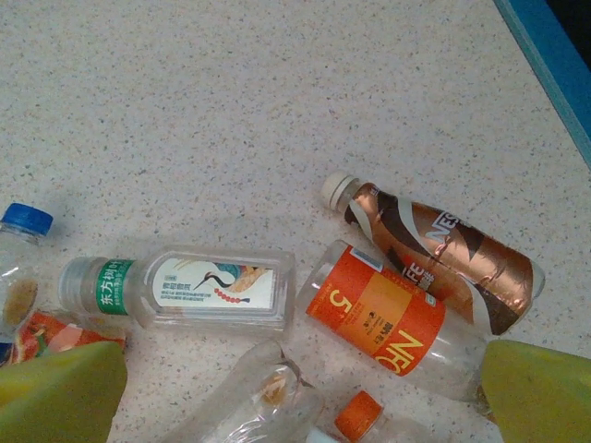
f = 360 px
If the arm jogs its gripper a bit to the right in the camera image, does that move it toward or away from the brown bottle at (483, 279)?
Answer:
toward
Suppose the image were accidentally flipped horizontally. Would the orange-label bottle at (374, 308) then show up to the right or left of the brown bottle at (483, 279)?
Answer:
right
